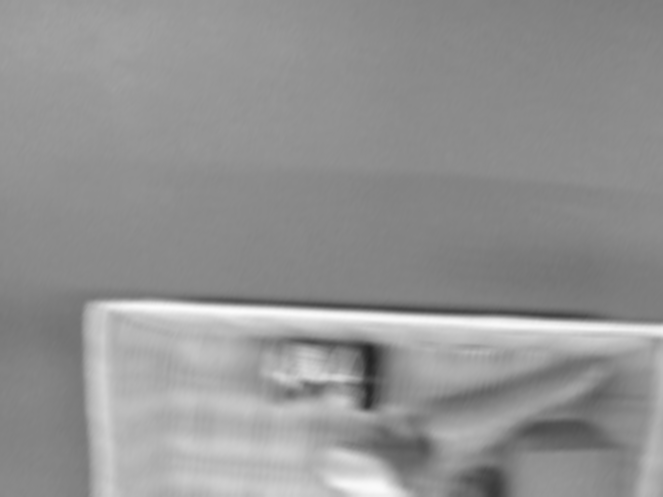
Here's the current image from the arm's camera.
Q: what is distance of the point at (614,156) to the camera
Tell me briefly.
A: From the lens, the point at (614,156) is about 45.9 cm away.
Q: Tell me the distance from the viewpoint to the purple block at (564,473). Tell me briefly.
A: The estimated depth of the purple block at (564,473) from the camera is 43.5 cm.
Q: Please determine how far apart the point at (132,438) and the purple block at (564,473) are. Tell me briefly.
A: From the point at (132,438) to the purple block at (564,473) it is 30.6 cm.
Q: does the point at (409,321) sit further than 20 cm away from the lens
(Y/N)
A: Y.
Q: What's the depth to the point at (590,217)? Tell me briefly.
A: Seen from the camera, the point at (590,217) lies at a depth of 46.6 cm.
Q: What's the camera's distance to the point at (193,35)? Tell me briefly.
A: In this image, the depth of the point at (193,35) is roughly 47.0 cm.
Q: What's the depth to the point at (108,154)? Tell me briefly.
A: The point at (108,154) appears at a camera distance of 48.8 cm.
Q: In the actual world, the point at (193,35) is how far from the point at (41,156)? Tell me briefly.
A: From the point at (193,35) to the point at (41,156) it is 14.2 cm.
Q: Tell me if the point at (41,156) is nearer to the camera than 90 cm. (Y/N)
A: Y.
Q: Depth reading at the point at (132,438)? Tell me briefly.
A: The distance from the camera to the point at (132,438) is 47.9 cm.
